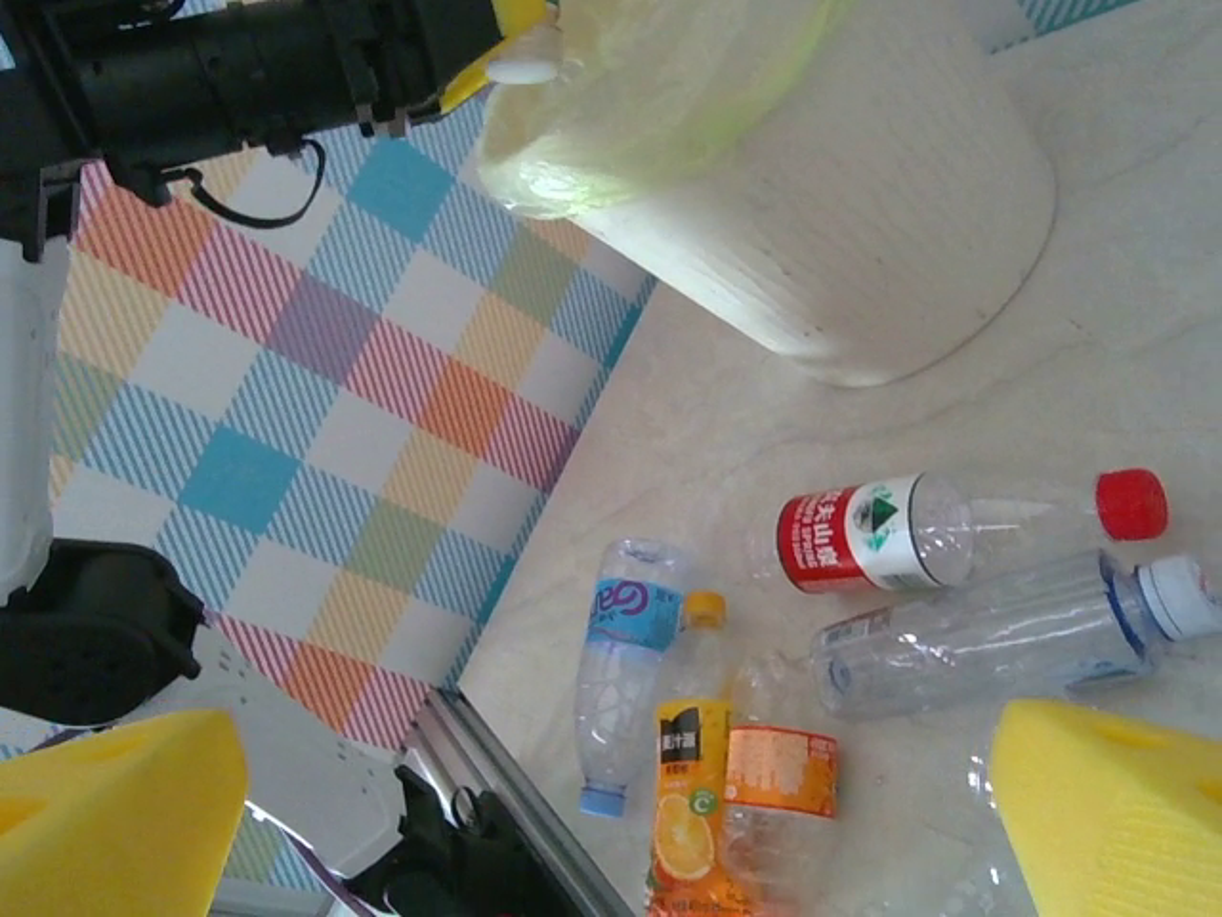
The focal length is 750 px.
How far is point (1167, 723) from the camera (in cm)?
31.8
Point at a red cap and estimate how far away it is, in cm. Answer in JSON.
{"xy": [1131, 497], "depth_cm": 32.8}
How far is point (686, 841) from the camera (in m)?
0.417
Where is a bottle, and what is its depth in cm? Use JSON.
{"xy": [642, 577], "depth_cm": 55.8}
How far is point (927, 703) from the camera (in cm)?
38.3
